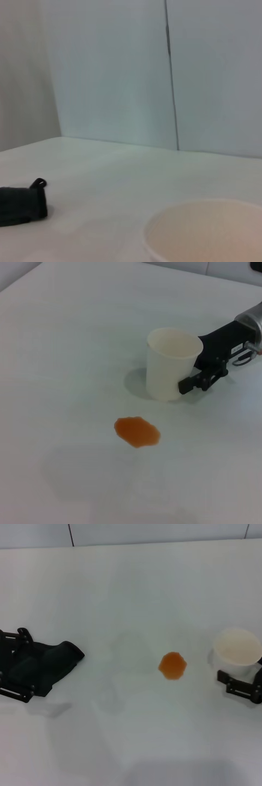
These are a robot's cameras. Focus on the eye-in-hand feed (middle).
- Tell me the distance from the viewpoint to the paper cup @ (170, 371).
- 414 millimeters
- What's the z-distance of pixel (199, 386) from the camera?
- 444 millimeters
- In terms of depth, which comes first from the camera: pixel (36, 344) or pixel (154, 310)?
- pixel (36, 344)
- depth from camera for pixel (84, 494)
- 333 millimeters
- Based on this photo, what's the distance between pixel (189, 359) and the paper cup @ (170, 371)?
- 29 millimeters
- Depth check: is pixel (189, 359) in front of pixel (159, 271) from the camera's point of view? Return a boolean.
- true
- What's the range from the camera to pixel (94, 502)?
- 329 millimeters
